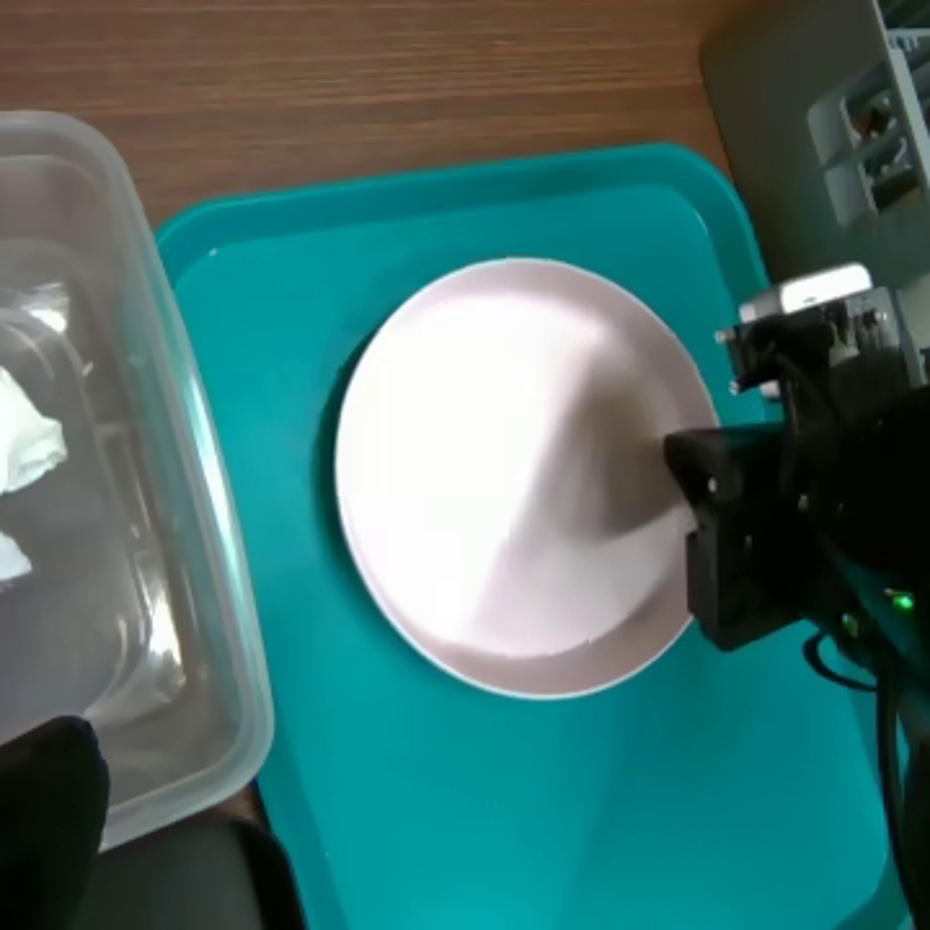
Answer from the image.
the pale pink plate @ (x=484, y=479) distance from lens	14.2 inches
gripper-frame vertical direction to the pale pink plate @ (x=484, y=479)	down
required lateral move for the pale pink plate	left
